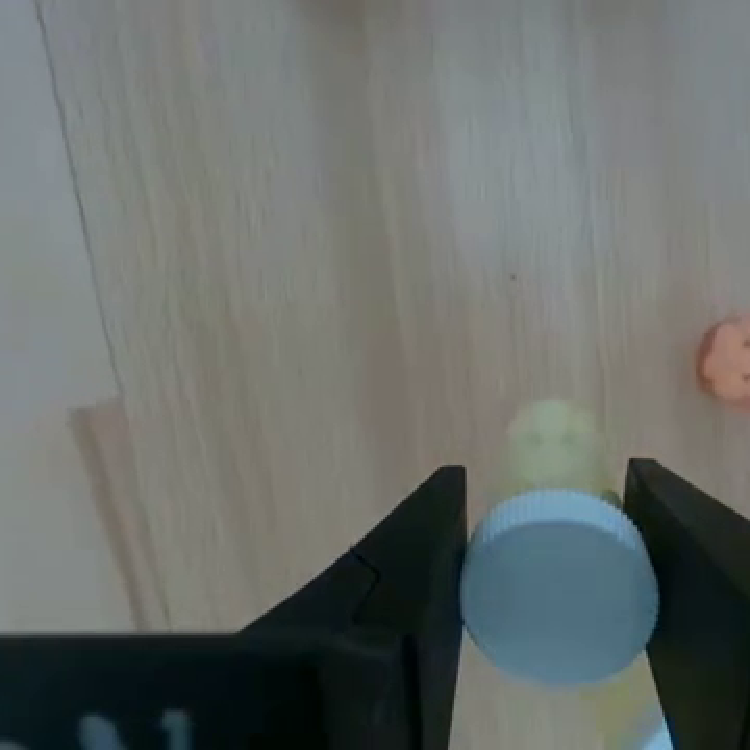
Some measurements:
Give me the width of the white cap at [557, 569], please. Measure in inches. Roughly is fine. Maybe 1 inch.
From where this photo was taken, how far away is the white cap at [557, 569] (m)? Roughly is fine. Estimated at 0.08 metres.
